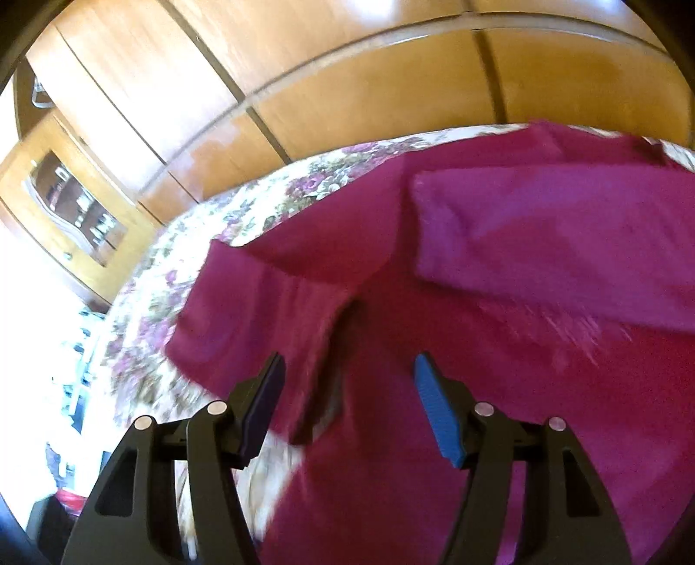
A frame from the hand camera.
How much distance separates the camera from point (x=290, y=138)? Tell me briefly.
In camera coordinates, point (x=290, y=138) has a depth of 42.7 cm.
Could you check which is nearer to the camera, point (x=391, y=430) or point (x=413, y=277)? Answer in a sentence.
Of point (x=391, y=430) and point (x=413, y=277), the shallower in depth is point (x=391, y=430).
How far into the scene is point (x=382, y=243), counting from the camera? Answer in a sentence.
As far as I can tell, point (x=382, y=243) is 17.8 cm from the camera.
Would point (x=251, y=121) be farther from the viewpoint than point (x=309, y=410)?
Yes
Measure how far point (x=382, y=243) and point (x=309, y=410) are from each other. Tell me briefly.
Straight-line distance, point (x=382, y=243) to point (x=309, y=410): 11.8 cm.
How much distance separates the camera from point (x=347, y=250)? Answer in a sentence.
As far as I can tell, point (x=347, y=250) is 19.0 cm from the camera.
